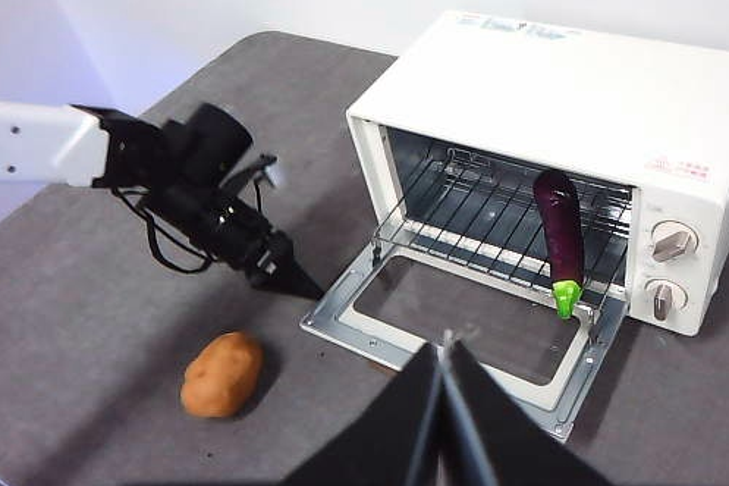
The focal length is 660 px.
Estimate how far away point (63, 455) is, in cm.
65.2
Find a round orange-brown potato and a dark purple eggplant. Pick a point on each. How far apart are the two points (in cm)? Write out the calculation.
Round orange-brown potato: at (223, 375), depth ≈ 63.4 cm
Dark purple eggplant: at (559, 237), depth ≈ 61.0 cm
Gap across the image ≈ 34.4 cm
Depth gap = 63.4 − 61.0 = 2.4 cm
Distance = √(gap across the image² + depth gap²) = √(34.4² + 2.4²) = 34.5 cm
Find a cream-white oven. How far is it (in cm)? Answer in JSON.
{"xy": [594, 85], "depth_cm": 62.7}
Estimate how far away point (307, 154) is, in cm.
93.3
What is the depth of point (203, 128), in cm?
61.8
